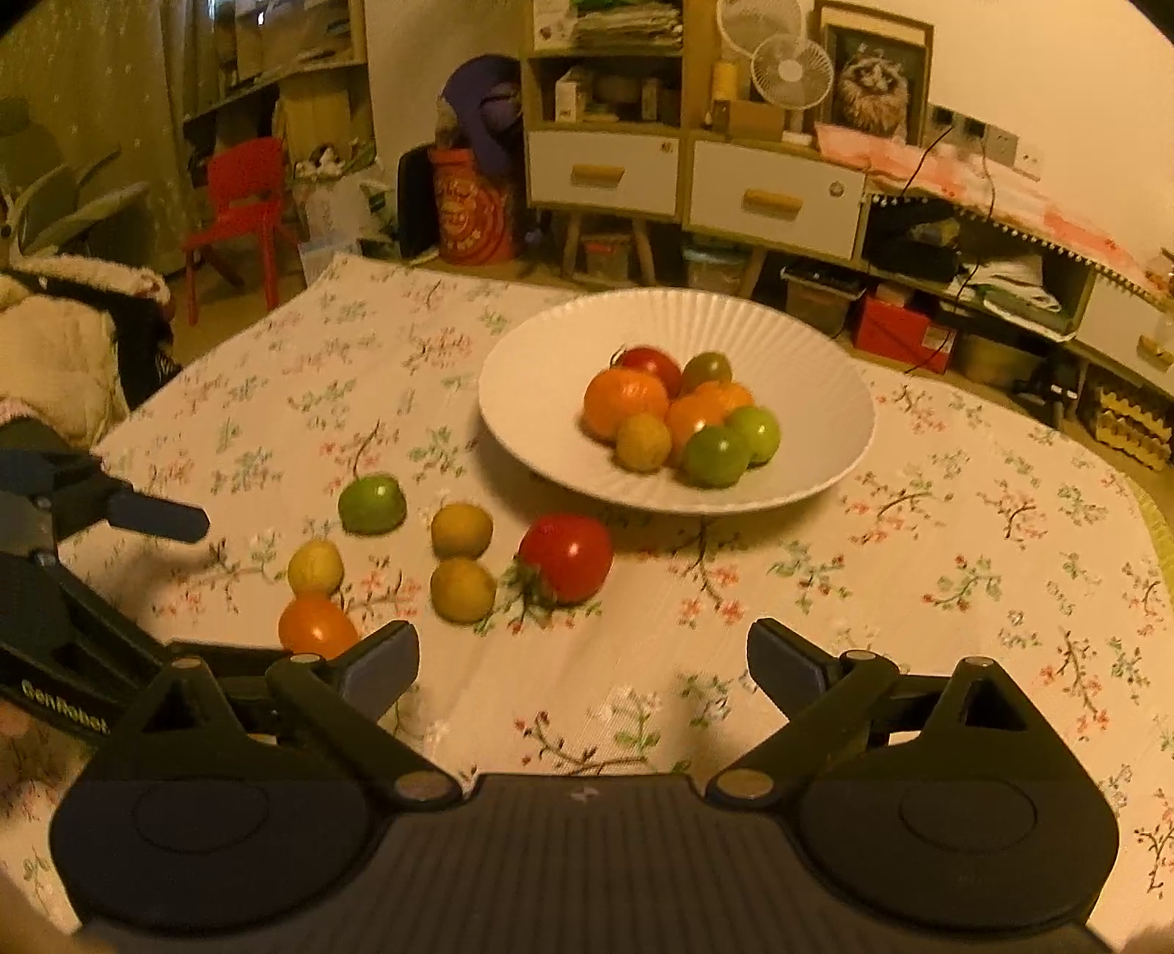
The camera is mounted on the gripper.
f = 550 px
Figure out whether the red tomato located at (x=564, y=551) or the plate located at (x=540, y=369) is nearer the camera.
red tomato
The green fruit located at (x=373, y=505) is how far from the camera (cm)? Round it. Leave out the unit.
25
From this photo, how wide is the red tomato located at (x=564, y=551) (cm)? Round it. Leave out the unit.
4
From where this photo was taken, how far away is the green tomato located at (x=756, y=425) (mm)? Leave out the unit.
244
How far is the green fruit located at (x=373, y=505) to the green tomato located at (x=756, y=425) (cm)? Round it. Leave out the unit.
18
